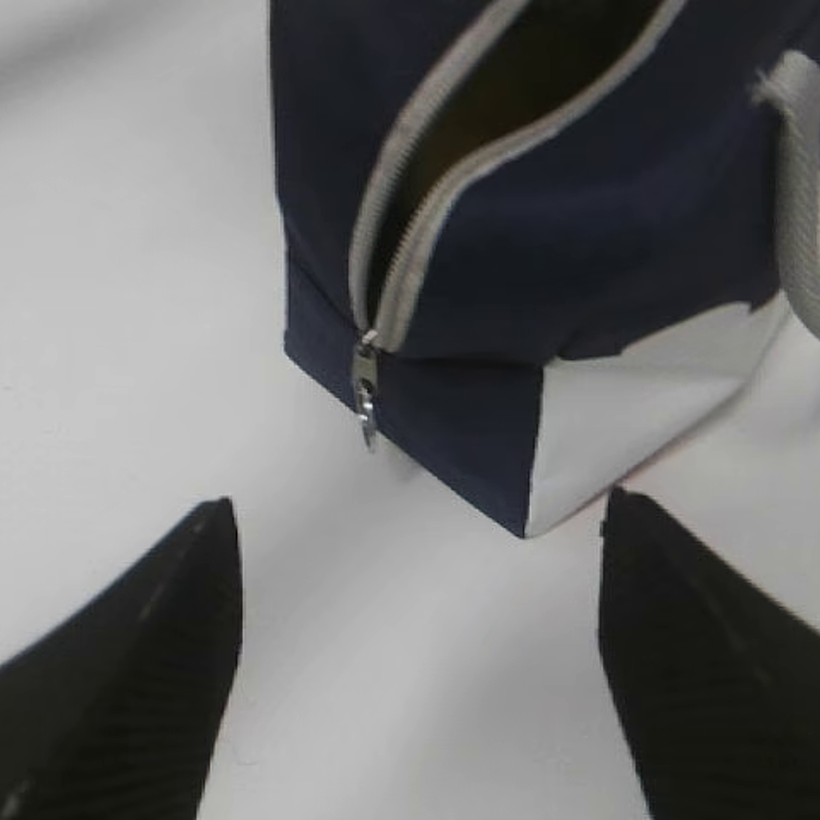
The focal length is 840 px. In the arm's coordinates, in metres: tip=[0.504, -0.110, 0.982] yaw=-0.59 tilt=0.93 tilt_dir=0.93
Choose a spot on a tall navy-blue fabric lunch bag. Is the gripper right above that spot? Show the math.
Tall navy-blue fabric lunch bag: pixel (595, 257)
Spot straight below the gripper: (375, 724)
Error right in the picture: about 0.045 m
Error up in the picture: about 0.082 m
Picture right, in the arm's axes = (cos(yaw), sin(yaw)) = (cos(-0.59), sin(-0.59)) = (0.831, -0.556)
Picture up, in the arm's axes = (-sin(yaw), cos(yaw)) = (0.556, 0.831)
Move = error right * picture right + error up * picture up = 0.045 * (0.831, -0.556) + 0.082 * (0.556, 0.831) = (0.083, 0.043) m
New position = tip + move = (0.504, -0.110) + (0.083, 0.043) = (0.587, -0.067) m
Length of the move = sqrt(0.083^2 + 0.043^2) = 0.093 m
Lined up (within 0.02 m)? 0.093 >= 0.02, so no
